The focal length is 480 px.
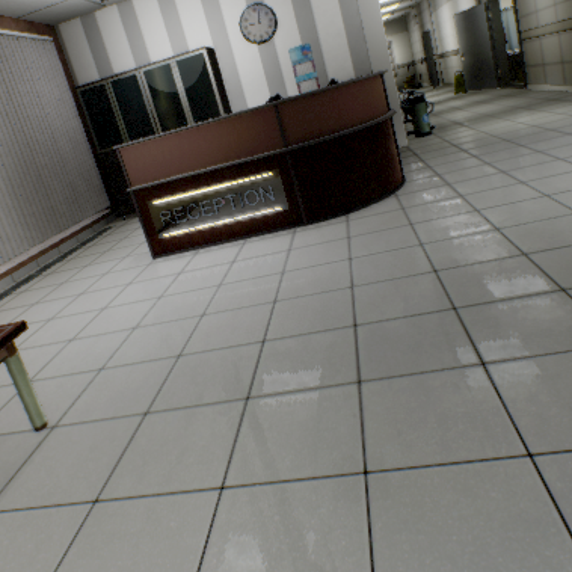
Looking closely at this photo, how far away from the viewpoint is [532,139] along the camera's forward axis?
5.55 m

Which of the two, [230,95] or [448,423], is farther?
[230,95]

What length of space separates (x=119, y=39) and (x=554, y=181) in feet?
21.6

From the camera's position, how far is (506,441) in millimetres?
1674

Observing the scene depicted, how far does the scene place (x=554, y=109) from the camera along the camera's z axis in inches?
275

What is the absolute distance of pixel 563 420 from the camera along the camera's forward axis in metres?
1.70

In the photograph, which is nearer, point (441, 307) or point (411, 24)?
point (441, 307)

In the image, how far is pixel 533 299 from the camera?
2.40m

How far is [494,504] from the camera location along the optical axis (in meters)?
1.48

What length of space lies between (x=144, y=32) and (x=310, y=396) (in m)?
7.06

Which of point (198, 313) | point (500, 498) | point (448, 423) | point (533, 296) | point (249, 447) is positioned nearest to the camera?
point (500, 498)

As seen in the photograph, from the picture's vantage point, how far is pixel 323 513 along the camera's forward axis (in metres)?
1.59

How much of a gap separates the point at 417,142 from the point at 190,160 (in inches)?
170

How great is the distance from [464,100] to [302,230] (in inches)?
347

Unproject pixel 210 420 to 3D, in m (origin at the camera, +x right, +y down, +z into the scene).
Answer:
(-0.33, 0.56, 2.17)

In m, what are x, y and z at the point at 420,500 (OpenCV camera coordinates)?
(0.39, 0.61, 1.55)

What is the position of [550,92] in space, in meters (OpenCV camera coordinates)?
(4.81, -3.57, 8.67)

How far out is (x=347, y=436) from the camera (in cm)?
187

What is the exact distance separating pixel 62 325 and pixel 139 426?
1.90 meters

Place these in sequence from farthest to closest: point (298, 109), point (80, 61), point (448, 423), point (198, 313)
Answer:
point (80, 61), point (298, 109), point (198, 313), point (448, 423)

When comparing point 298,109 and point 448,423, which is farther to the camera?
point 298,109

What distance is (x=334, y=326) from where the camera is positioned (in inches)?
104

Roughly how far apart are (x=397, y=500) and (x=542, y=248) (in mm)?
1948
